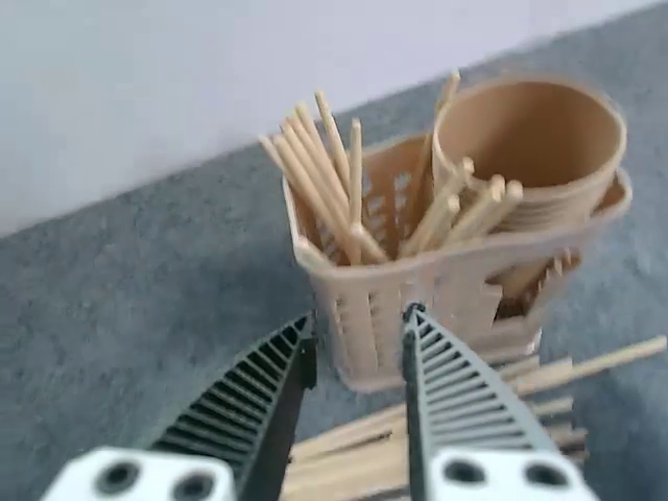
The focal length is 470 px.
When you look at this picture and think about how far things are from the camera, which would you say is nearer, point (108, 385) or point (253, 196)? point (108, 385)
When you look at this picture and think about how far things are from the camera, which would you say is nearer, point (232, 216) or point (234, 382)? point (234, 382)
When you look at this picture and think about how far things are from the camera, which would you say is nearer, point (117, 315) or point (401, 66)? point (117, 315)
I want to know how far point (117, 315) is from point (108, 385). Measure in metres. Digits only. 0.059
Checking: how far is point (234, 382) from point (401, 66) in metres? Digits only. 0.453
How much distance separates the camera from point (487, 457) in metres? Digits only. 0.074
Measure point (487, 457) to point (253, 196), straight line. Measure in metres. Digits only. 0.389
